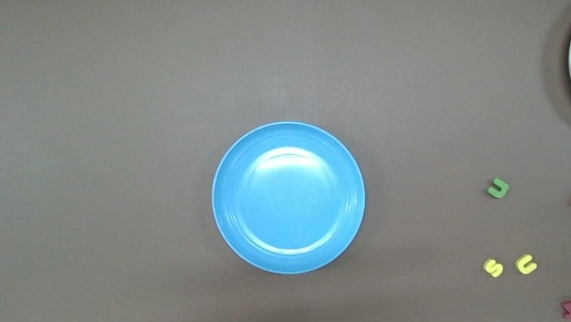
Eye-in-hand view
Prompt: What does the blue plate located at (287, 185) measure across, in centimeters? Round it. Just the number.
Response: 20

